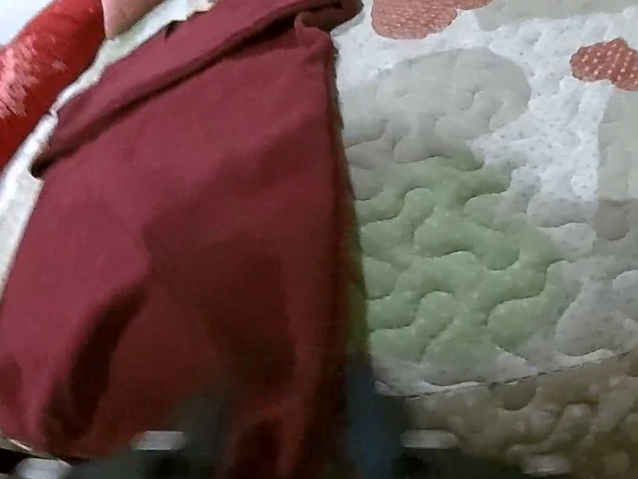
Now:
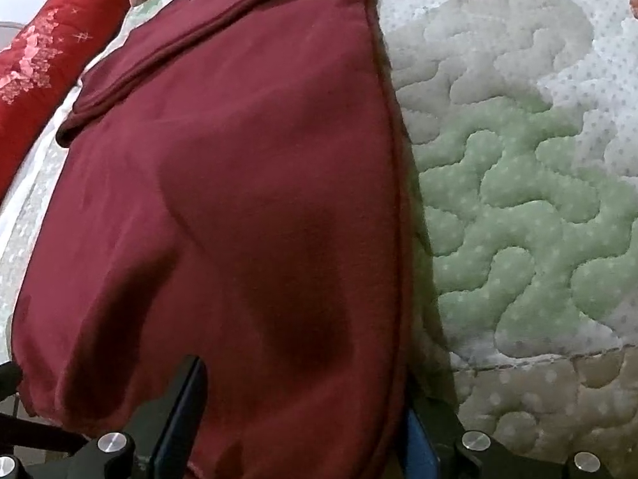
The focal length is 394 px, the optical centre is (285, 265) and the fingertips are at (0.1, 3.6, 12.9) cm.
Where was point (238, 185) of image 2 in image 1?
[202, 232]
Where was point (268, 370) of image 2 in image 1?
[226, 398]
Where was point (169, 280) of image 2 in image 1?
[137, 315]
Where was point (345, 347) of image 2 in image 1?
[290, 377]
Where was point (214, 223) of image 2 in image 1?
[179, 266]
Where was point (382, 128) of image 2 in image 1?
[329, 185]
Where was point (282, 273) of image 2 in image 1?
[237, 313]
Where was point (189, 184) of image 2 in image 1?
[156, 228]
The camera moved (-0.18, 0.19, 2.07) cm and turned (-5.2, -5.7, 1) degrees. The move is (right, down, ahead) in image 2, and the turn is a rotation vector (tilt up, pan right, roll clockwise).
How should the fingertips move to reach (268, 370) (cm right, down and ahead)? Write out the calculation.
Same point in image 1: (226, 398)
Lens distortion: too large to triangulate
Depth by eye ≈ 13.0 cm
Right of the camera = (x - centre x) × depth / focal length = (268 - 285) × 13.0 / 394 = -0.6 cm
Down from the camera = (y - centre y) × depth / focal length = (370 - 265) × 13.0 / 394 = 3.5 cm
Offset = (right, down, depth) - fingertips = (-0.6, 3.5, 13.0) - (0.1, 3.6, 12.9) = (-0.7, -0.1, 0.1) cm
Between the fingers? yes
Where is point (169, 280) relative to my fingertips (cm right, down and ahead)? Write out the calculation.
Same point in image 1: (137, 315)
Lens distortion: too large to triangulate
Depth by eye ≈ 17.5 cm
Right of the camera ≈ -5.3 cm
Down from the camera ≈ 0.7 cm
Offset = (right, down, depth) - fingertips = (-5.3, 0.7, 17.5) - (0.1, 3.6, 12.9) = (-5.4, -2.9, 4.6) cm
Between the fingers? no
